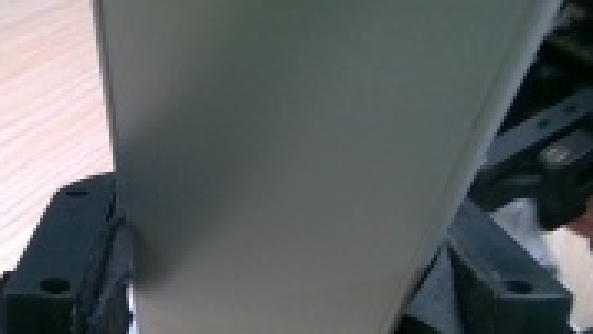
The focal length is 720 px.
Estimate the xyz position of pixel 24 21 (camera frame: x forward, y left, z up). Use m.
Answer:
(0.579, 0.227, 0.122)

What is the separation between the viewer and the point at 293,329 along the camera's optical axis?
0.100 meters

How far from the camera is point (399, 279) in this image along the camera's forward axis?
0.085m

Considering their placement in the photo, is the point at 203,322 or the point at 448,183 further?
the point at 203,322

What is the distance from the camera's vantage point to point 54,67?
1.711 feet

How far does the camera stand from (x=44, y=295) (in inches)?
2.86

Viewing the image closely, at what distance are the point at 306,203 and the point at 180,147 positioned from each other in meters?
0.016

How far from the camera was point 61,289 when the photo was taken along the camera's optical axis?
0.250 feet

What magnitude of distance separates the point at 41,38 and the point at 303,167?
53.3 cm

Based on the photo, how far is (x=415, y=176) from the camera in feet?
0.241

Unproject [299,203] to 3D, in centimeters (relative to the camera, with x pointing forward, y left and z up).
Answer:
(8.1, 0.0, -0.4)

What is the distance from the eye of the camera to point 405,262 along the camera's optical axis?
8.3cm

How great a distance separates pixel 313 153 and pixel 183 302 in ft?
0.150

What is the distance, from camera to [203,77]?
73 mm

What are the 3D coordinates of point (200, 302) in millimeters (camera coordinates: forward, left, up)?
(107, 15, -21)

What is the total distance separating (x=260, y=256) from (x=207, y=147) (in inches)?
0.71

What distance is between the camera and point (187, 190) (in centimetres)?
8.6

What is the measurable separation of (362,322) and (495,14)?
4.7cm

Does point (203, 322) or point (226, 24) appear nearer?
point (226, 24)

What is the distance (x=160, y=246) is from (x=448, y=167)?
4.3cm
